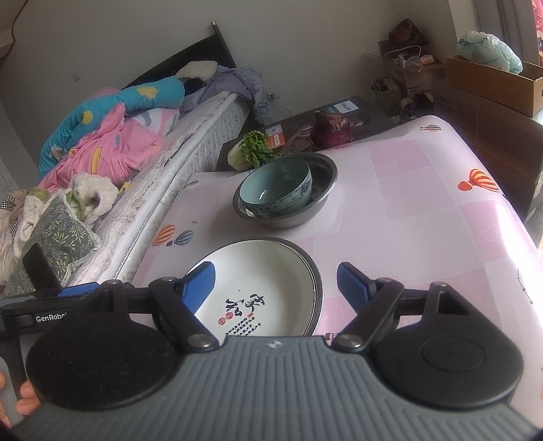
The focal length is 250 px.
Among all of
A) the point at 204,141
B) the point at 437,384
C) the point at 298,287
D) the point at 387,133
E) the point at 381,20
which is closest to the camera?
the point at 437,384

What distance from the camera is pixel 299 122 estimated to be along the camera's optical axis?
0.825 m

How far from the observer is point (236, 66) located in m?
1.643

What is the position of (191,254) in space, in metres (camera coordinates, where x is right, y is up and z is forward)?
(-0.146, -0.082, 0.423)

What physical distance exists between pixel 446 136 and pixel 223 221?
0.475m

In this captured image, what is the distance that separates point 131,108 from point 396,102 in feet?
4.893

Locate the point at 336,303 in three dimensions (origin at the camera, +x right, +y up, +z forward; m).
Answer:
(0.067, -0.107, 0.262)

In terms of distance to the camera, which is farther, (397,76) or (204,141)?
(397,76)

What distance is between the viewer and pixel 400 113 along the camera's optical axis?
4.422 ft

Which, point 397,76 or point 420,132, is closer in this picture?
point 420,132

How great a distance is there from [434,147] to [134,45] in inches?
85.42

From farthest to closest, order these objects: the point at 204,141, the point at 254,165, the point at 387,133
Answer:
the point at 204,141, the point at 254,165, the point at 387,133

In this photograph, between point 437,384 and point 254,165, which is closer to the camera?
point 437,384

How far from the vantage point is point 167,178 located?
736 millimetres

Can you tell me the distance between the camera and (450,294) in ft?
0.240

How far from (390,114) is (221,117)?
3.469 ft

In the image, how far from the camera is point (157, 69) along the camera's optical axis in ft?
5.265

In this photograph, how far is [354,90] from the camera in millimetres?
1671

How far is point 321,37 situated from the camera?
1459 millimetres

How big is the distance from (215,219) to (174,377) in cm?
44.5

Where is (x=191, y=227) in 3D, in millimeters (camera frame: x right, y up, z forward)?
(-166, -39, 488)

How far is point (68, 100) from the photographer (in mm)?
1780

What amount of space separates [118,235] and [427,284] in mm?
610
